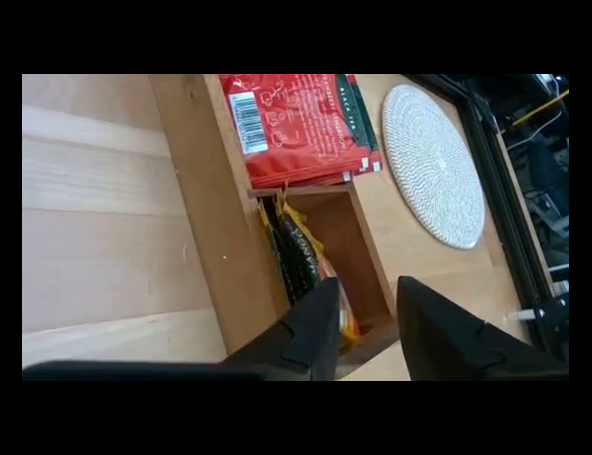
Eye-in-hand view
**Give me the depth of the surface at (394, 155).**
32.8 cm

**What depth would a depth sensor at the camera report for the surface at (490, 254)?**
41.6 cm

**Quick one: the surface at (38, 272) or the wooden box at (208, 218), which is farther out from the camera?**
The wooden box at (208, 218)

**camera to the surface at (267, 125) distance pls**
17.6 cm

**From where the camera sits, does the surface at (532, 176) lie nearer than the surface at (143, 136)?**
No

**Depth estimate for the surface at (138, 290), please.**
15.9 cm

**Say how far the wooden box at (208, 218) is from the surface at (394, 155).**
21.4 cm

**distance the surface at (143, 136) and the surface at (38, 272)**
7.9 cm

